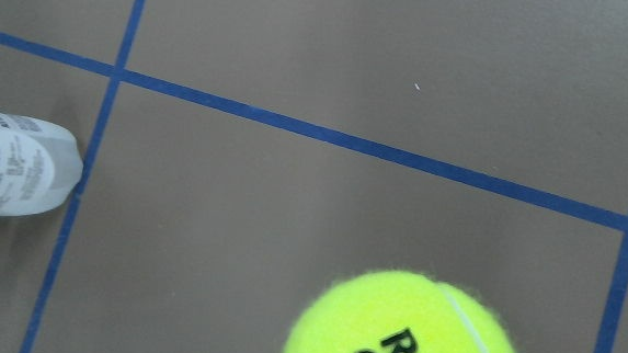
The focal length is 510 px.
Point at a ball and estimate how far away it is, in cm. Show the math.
Pixel: (384, 322)
Edge pixels: (295, 323), (499, 323)
Span in the image = 499 - 295 = 204 px
Real span ≈ 4.6 cm
Depth = focal length * real span / span in the image = 510 * 4.6 / 204 = 11.5 cm
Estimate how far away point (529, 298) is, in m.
0.33
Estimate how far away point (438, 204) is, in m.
0.35
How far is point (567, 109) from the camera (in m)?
0.34
